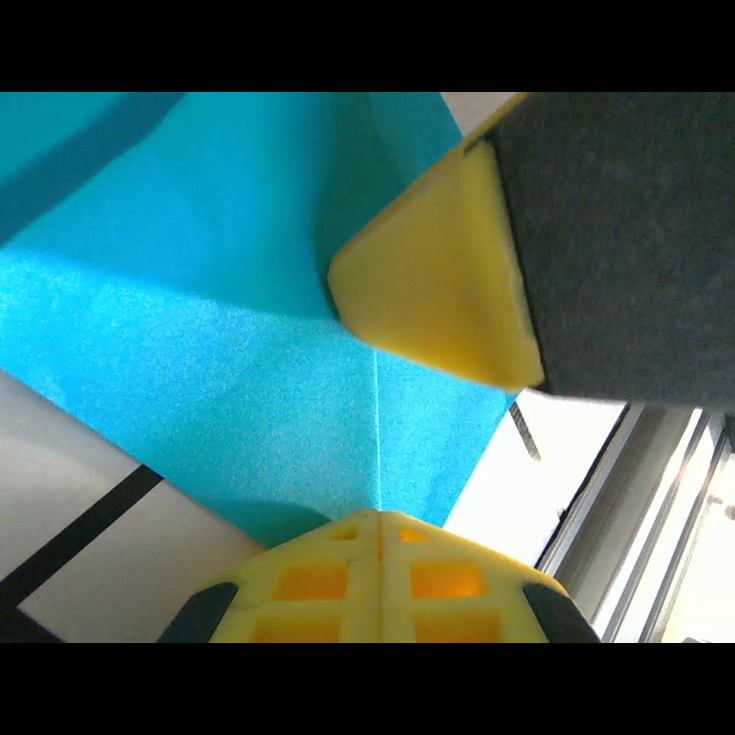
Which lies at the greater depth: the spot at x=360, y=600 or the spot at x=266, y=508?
spot at x=266, y=508
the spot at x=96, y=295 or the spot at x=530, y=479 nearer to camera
spot at x=96, y=295
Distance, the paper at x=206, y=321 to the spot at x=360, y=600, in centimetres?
4.7
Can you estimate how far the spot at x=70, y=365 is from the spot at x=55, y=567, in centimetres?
2.8
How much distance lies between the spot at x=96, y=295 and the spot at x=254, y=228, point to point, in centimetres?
2.7
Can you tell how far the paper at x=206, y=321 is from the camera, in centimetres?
7.2
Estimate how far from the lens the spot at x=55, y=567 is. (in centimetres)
6.1
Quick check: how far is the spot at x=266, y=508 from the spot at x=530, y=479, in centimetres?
8.2
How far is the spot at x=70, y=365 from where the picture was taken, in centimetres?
6.1
